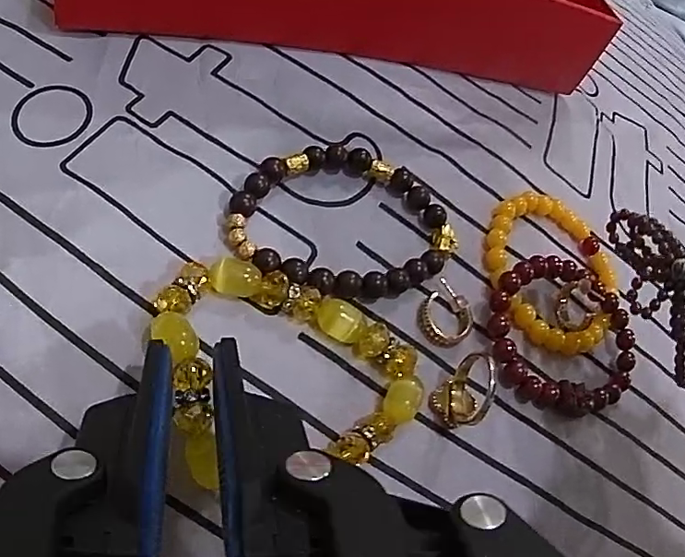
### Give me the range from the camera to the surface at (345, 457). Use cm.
14.0 cm

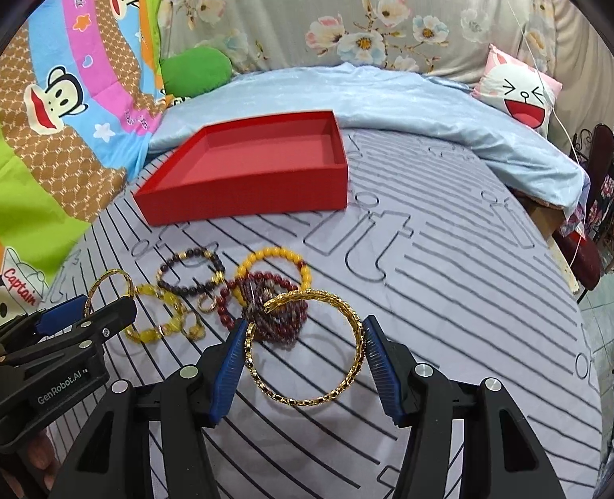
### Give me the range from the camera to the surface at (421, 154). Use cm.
34.6 cm

